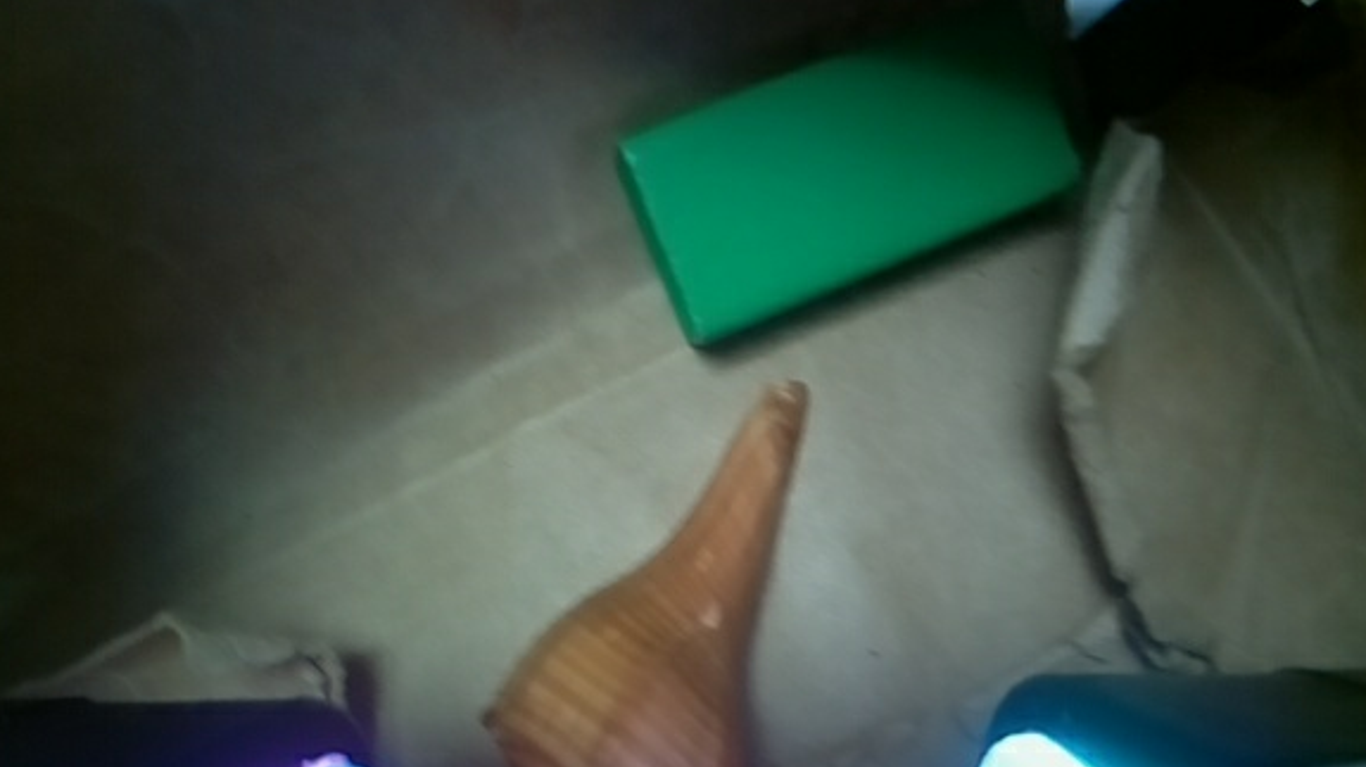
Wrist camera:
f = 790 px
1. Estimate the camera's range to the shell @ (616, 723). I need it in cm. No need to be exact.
Maybe 8 centimetres.
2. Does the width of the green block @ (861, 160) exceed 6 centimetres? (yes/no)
No
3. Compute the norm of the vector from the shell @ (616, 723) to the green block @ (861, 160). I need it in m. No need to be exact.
Straight line: 0.08 metres.
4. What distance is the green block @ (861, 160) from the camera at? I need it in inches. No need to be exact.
4 inches or so.
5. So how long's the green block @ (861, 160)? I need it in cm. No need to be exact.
close to 6 centimetres
